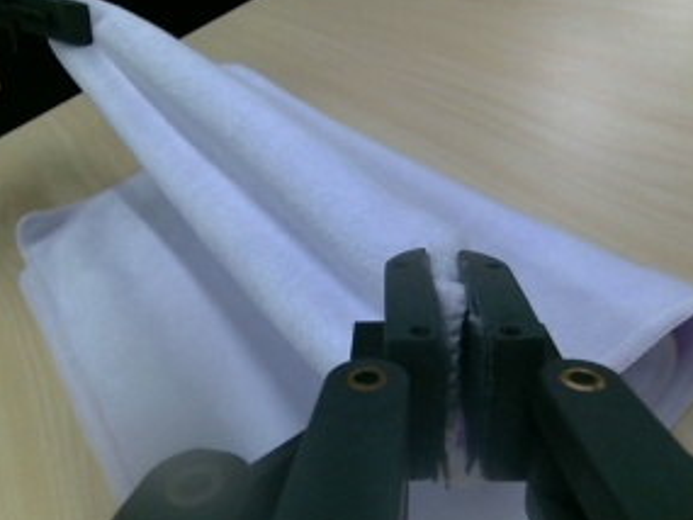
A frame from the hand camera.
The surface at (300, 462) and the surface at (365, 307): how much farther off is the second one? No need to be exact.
0.10 meters

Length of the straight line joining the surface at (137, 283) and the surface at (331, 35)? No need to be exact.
0.30 meters

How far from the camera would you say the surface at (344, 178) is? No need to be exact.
0.19 meters

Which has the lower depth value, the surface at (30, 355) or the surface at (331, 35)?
the surface at (30, 355)

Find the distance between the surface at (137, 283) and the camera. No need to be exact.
0.33 meters

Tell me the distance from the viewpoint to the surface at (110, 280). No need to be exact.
0.34 meters

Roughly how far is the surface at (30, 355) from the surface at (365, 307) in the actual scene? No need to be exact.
0.24 meters

